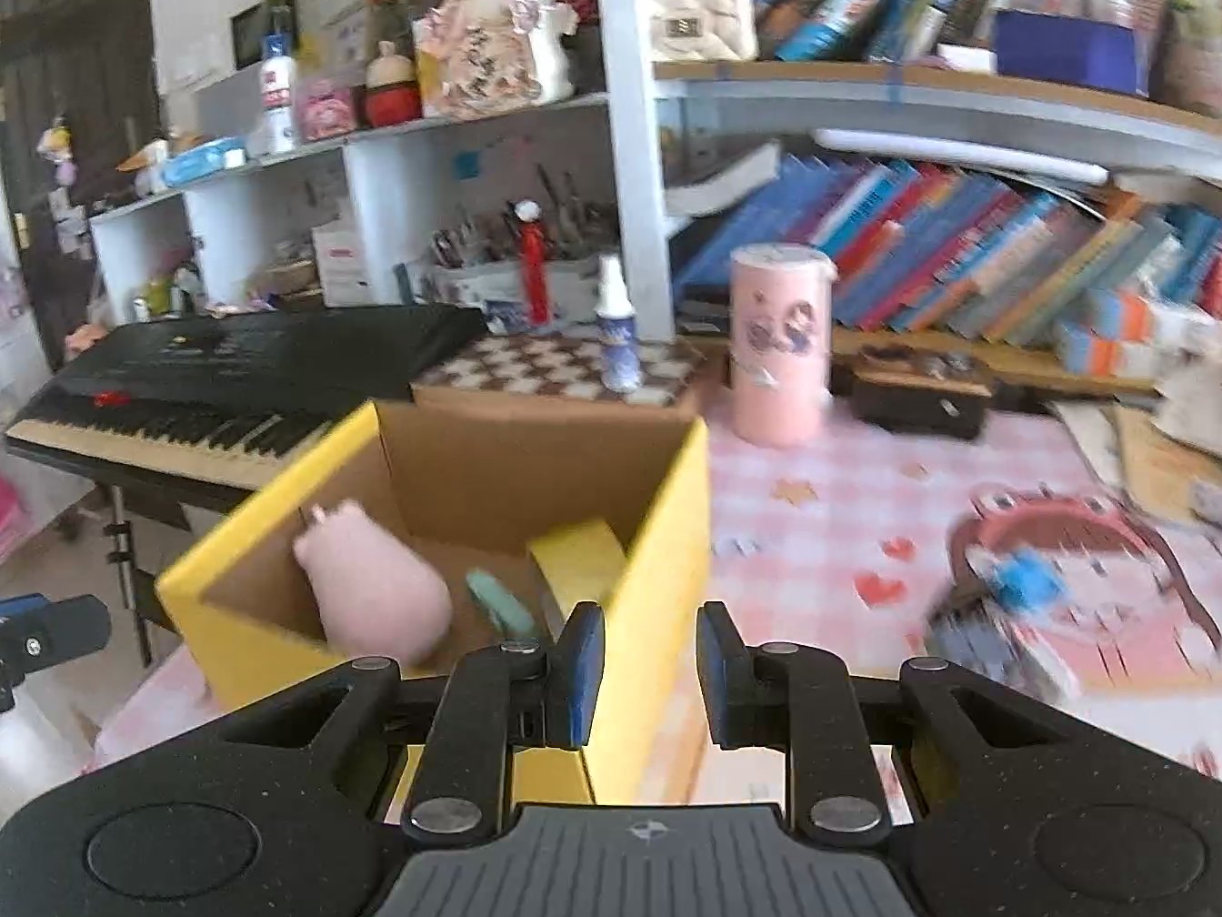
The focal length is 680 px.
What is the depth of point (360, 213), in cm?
81.5
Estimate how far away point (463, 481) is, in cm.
45.6
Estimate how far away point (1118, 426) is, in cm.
55.0
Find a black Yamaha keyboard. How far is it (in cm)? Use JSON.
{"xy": [196, 408], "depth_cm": 73.9}
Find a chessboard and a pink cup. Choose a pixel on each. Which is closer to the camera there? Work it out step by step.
Chessboard: pixel (545, 367), depth ~ 66.8 cm
Pink cup: pixel (777, 285), depth ~ 52.0 cm
Compare the depths: 52.0 < 66.8
Closer: pink cup
